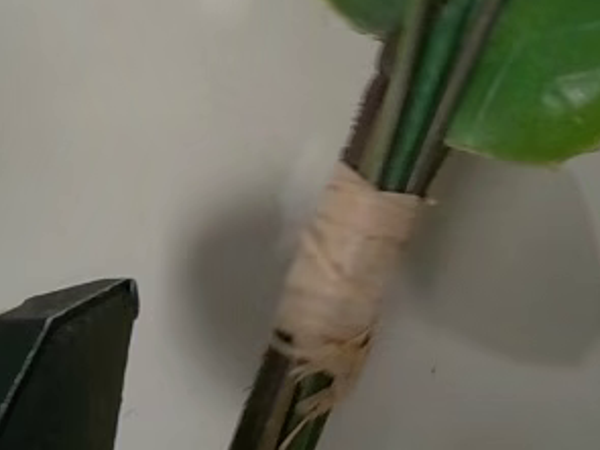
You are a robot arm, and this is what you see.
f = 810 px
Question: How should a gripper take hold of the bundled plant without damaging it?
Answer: Grip it gently around the bound part of the stems, keeping clear of the leaves.

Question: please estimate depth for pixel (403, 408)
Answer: 123 millimetres

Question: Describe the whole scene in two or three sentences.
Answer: A bundle of green and brown stems, bound together with a pale tan wrapping, lies across a plain light-coloured surface. Green leaves show at the top, and soft shadows fall on the surface. A dark, angular piece, probably part of the gripper, pokes in at the lower left.

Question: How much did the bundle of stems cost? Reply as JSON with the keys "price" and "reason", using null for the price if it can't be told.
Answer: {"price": null, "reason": "The photo doesn't show what it cost."}

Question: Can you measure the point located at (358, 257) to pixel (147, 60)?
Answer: 51 millimetres

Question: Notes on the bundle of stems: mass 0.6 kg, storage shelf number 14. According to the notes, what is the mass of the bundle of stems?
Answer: The notes give its mass as 0.6 kg.

